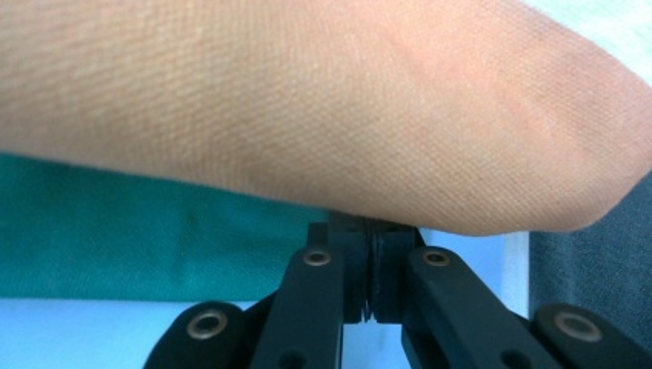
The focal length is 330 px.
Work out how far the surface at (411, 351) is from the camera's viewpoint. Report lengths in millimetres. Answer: roughly 75 mm
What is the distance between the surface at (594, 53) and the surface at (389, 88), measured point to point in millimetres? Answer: roughly 59 mm
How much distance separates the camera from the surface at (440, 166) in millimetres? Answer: roughly 72 mm
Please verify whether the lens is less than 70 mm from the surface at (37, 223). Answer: nope
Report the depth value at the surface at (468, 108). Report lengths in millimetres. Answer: roughly 75 mm
